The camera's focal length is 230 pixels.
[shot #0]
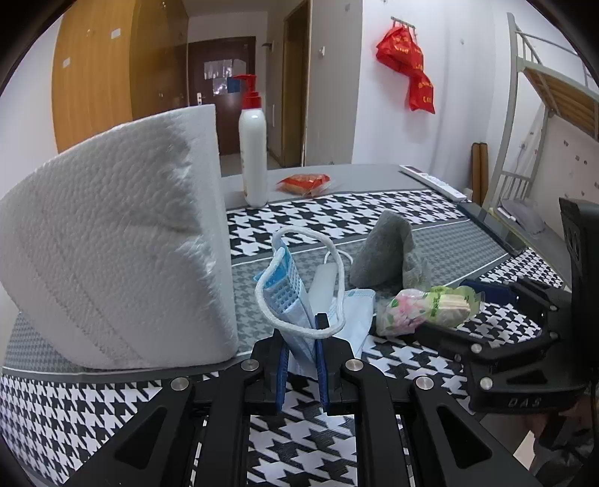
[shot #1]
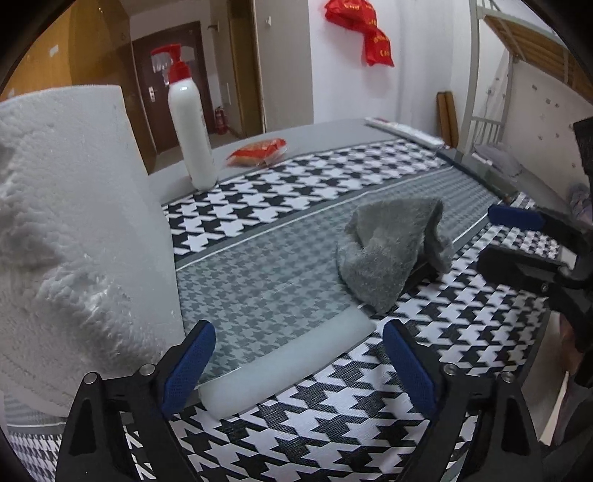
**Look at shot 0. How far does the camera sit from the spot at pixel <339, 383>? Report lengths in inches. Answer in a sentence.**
The spot at pixel <339, 383> sits 2.8 inches from the camera.

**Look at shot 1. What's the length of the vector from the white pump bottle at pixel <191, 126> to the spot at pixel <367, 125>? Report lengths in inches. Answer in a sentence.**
A string stretched from the white pump bottle at pixel <191, 126> to the spot at pixel <367, 125> would measure 15.7 inches.

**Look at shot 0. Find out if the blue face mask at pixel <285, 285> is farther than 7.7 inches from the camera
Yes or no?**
no

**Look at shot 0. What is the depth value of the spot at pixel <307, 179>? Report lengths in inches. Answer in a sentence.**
Along the camera's viewing axis, the spot at pixel <307, 179> is 14.5 inches out.

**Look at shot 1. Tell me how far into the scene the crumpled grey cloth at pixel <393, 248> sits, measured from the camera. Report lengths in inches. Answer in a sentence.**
The camera sees the crumpled grey cloth at pixel <393, 248> at a depth of 4.6 inches.

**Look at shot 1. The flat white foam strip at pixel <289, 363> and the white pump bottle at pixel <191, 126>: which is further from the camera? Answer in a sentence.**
Checking the flat white foam strip at pixel <289, 363> against the white pump bottle at pixel <191, 126>, the farther from the camera turns out to be the white pump bottle.

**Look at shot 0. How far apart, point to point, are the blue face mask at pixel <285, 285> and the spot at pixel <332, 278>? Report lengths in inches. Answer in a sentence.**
The spot at pixel <332, 278> lies at a distance from the blue face mask at pixel <285, 285> of about 5.0 inches.

